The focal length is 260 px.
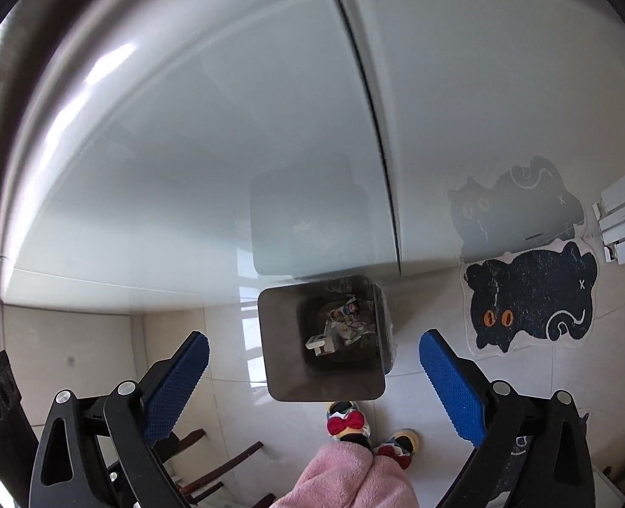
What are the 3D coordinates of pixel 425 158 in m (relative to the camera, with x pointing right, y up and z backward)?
(0.056, 0.048, -0.115)

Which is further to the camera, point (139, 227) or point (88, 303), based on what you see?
point (88, 303)

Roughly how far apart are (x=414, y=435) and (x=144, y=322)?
1.224 metres

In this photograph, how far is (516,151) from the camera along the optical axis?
10.6cm

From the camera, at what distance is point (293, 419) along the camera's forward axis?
734mm

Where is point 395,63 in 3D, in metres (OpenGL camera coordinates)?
(0.024, 0.056, -0.059)

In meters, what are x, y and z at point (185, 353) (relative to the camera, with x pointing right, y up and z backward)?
(-0.050, -0.039, -0.089)

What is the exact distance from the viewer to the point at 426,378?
0.630 meters

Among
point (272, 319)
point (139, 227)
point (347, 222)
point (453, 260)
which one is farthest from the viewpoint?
point (453, 260)

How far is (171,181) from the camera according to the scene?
104mm

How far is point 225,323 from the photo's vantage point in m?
0.878

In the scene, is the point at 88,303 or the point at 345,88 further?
the point at 88,303

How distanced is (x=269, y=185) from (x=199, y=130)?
5.3 cm

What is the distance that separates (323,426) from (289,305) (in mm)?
481

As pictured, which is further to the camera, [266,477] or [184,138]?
[266,477]

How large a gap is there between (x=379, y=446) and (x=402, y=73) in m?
0.819

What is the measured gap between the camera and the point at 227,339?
0.868 m

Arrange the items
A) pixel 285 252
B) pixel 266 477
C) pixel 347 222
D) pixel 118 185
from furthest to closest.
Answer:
1. pixel 266 477
2. pixel 285 252
3. pixel 347 222
4. pixel 118 185

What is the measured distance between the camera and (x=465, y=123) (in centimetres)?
8.6

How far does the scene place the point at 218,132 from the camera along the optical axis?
0.080m

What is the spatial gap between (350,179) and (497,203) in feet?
0.505

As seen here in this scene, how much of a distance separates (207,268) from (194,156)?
0.700ft

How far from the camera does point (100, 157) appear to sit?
7.0cm
